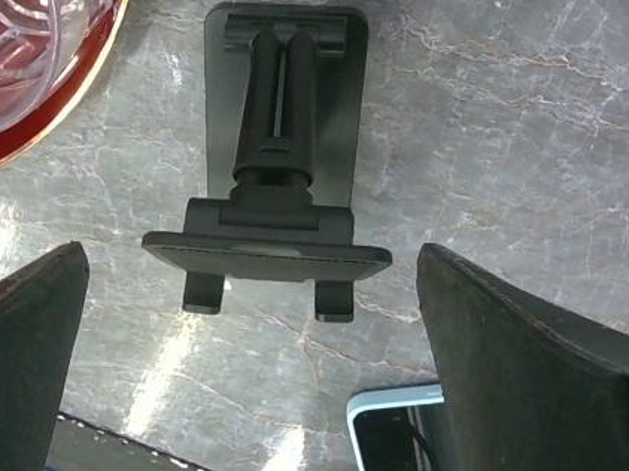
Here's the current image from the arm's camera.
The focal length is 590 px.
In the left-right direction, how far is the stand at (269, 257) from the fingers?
0.5 cm to the right
